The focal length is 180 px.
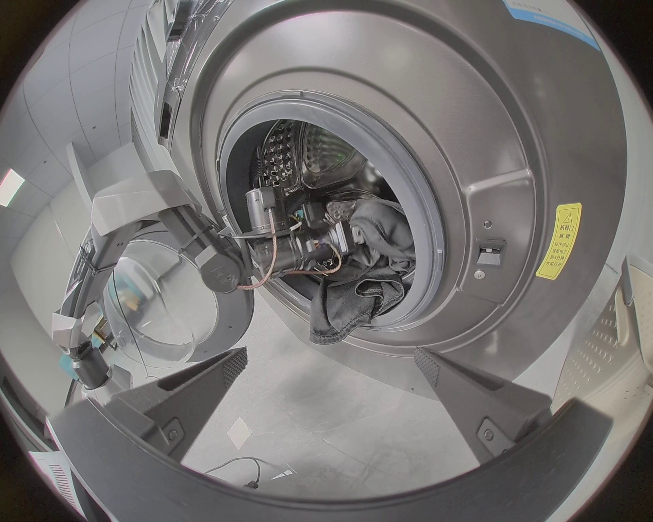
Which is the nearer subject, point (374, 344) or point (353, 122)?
point (353, 122)

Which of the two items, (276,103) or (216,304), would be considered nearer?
(276,103)

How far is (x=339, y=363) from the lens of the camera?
21.24 inches

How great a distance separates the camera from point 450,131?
71 mm

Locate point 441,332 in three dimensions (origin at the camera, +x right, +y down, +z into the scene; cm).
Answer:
(13.3, 8.4, 17.5)

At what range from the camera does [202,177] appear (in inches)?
10.17

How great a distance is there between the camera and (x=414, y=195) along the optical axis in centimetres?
10.5

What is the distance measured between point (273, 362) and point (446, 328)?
67.0 centimetres

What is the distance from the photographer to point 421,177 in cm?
9.6

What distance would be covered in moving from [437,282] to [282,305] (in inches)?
14.68

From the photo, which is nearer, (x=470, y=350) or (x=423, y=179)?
(x=423, y=179)

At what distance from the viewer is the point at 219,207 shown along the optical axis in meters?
0.30

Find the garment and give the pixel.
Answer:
[361, 285]

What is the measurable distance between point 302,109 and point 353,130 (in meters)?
0.04

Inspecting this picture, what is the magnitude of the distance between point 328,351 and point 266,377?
11.55 inches

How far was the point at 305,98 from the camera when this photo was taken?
98mm

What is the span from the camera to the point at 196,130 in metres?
0.18

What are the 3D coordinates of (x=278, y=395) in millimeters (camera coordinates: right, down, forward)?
(-167, 465, 507)
